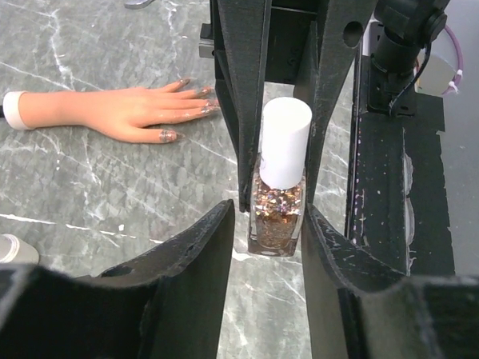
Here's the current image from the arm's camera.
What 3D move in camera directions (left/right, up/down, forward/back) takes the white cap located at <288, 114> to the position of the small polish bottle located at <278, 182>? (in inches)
left by 0.1, down by 0.9 and forward by 0.6
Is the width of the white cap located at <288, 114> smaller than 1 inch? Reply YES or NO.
YES
